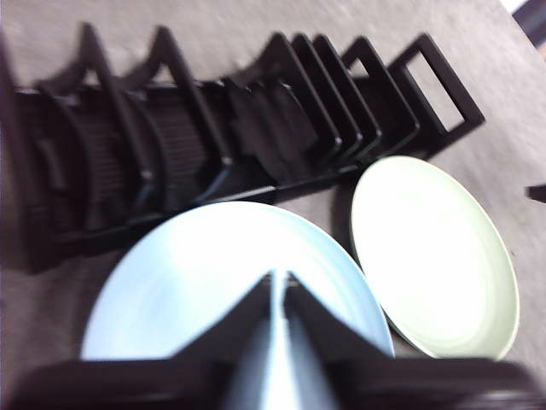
The direct distance between the green plate at (436, 248) and the spot at pixel (268, 286) works out to 12.7in.
The z-distance from the camera to the blue plate at (213, 256) is 10.9in.
In terms of distance to the camera, between the rack at (170, 146) and the spot at pixel (268, 286) the larger belongs to the rack at (170, 146).
As the crow flies, the rack at (170, 146) to the blue plate at (213, 256) is 3.3in.
The spot at pixel (117, 45) lies at roughly 12.7in from the camera.
The photo places the green plate at (436, 248) at a depth of 15.5in.
Measured point to point, the spot at pixel (117, 45) and the spot at pixel (55, 156) are 5.1in apart.
The direct distance between the spot at pixel (296, 68) and the spot at pixel (63, 79) works out to 6.4in.
